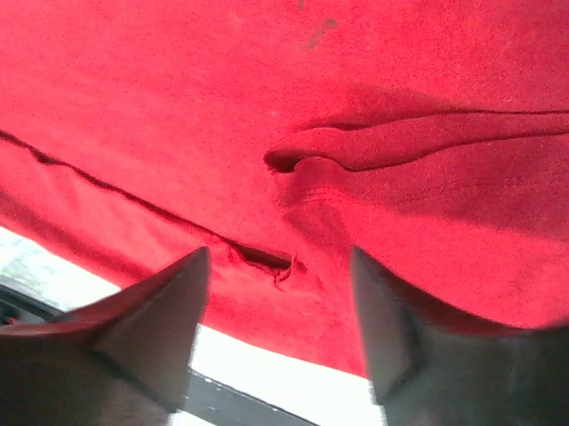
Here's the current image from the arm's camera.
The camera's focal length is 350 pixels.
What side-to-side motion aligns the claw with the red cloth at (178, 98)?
0.053 m left
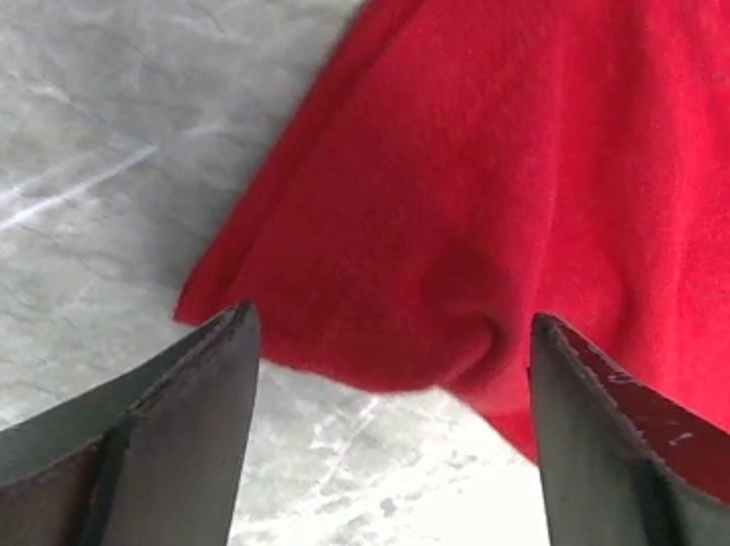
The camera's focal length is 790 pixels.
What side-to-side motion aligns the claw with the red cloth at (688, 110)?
0.070 m right
